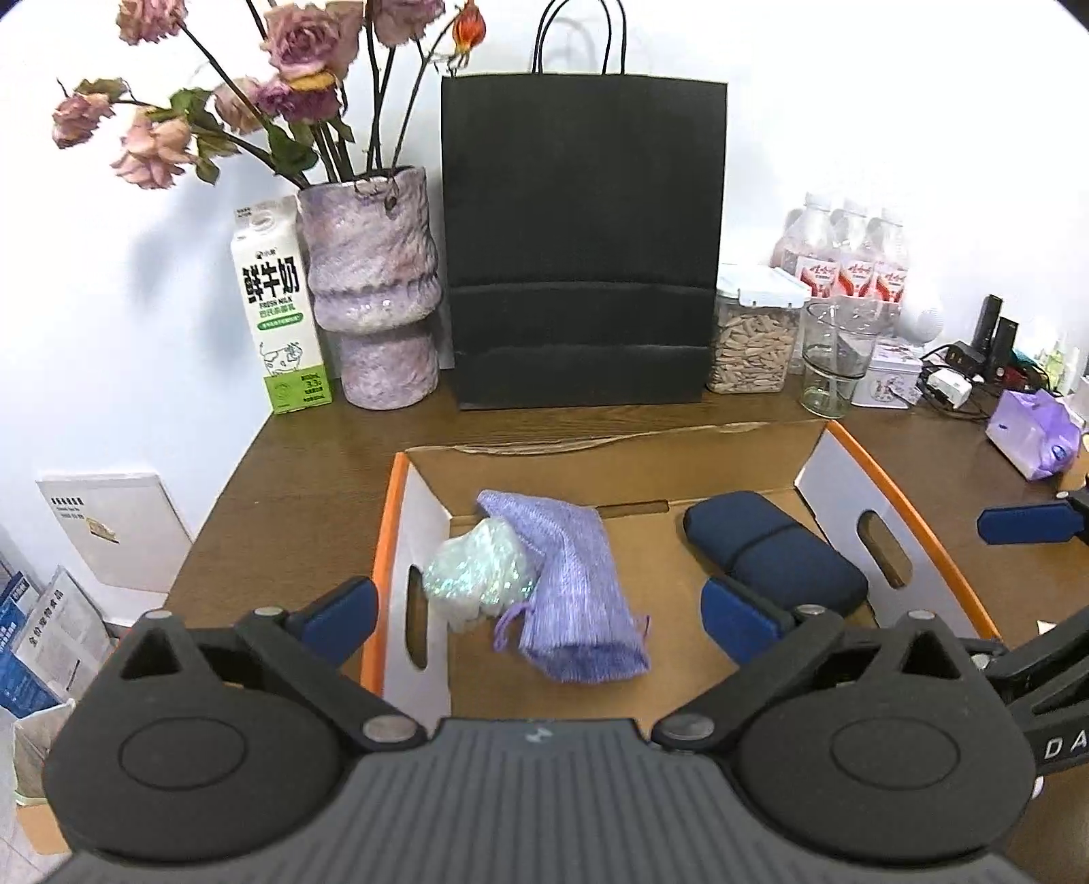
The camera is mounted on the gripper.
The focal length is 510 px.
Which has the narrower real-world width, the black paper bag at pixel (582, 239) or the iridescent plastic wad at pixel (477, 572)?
the iridescent plastic wad
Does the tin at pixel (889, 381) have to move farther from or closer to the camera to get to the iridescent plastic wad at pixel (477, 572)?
closer
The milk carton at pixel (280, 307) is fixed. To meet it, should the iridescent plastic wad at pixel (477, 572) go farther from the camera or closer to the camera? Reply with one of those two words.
farther
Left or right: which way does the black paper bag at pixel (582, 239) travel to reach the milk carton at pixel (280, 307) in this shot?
left
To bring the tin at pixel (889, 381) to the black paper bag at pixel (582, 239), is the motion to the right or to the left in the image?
left
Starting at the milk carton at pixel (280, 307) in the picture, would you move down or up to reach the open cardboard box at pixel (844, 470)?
down
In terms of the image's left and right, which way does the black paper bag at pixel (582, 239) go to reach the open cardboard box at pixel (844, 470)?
right
